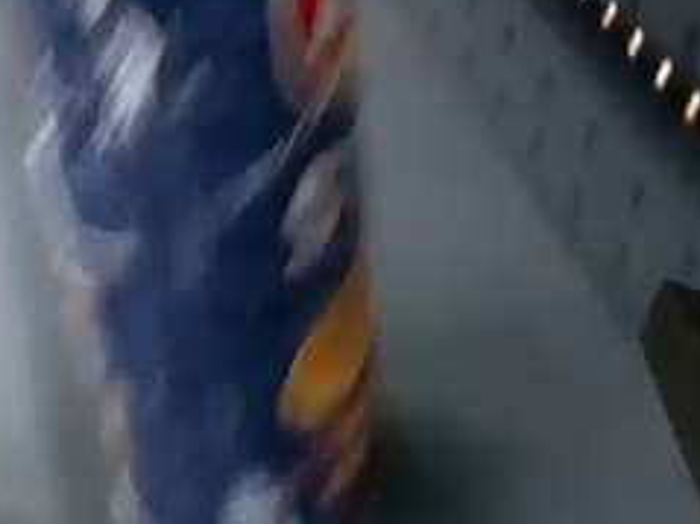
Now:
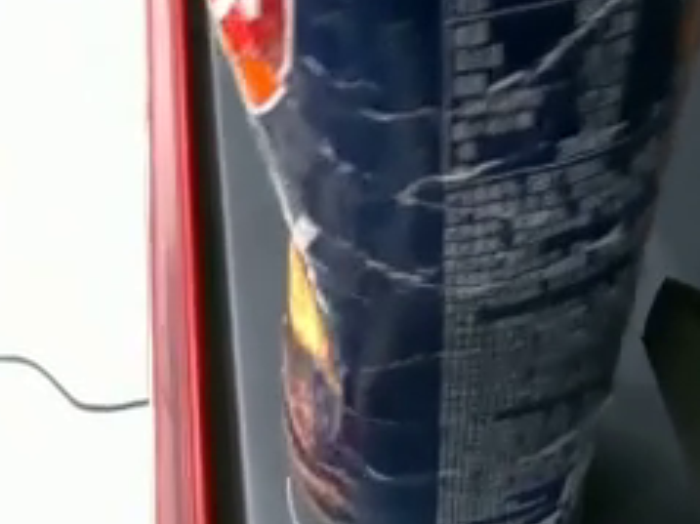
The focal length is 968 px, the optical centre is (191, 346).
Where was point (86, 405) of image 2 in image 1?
out of view
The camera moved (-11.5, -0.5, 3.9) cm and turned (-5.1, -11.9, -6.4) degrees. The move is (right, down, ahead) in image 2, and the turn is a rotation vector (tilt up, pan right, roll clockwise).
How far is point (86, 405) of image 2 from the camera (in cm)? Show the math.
In image 1: out of view, so can't triangulate
Depth ≈ 132.3 cm
